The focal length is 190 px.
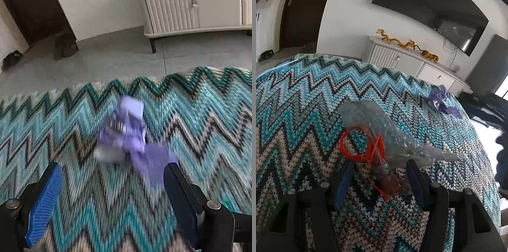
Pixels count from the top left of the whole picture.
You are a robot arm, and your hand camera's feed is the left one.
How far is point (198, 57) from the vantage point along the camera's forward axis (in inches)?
40.39

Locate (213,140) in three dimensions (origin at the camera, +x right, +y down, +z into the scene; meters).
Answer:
(0.092, 0.016, 0.190)

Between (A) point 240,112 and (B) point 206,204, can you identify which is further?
(A) point 240,112

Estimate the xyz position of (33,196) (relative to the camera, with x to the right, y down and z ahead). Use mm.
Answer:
(-43, 34, 80)

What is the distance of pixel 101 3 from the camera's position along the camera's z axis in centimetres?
117.7

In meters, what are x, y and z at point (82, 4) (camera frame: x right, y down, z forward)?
(-0.308, -0.893, 1.204)

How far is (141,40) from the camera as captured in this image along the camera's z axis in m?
1.297

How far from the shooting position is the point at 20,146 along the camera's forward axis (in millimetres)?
264

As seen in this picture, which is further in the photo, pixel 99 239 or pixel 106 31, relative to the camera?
pixel 106 31

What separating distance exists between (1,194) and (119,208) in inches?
6.63

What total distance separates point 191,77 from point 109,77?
948 mm

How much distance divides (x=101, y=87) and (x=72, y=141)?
0.098 m

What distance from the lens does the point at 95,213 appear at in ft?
0.574

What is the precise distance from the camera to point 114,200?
17.9cm

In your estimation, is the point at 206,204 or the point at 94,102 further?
the point at 94,102

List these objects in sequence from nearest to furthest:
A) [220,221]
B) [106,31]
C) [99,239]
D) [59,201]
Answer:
[220,221], [99,239], [59,201], [106,31]

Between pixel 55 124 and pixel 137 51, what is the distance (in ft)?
3.599

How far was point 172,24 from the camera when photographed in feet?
3.288

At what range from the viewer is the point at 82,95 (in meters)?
0.290

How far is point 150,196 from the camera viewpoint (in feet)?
0.567

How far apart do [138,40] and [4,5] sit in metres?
1.795

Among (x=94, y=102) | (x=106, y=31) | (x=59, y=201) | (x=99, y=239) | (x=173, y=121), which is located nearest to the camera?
(x=99, y=239)

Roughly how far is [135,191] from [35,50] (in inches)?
89.76
